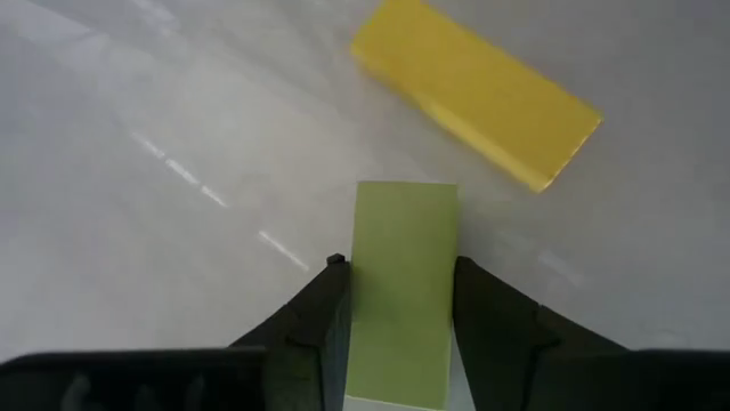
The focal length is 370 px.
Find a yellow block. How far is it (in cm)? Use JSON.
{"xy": [487, 97], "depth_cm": 11.5}
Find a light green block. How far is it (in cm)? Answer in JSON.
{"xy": [406, 211], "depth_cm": 10.9}
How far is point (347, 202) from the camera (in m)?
0.130
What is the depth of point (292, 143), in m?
0.137
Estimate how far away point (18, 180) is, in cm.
15.9
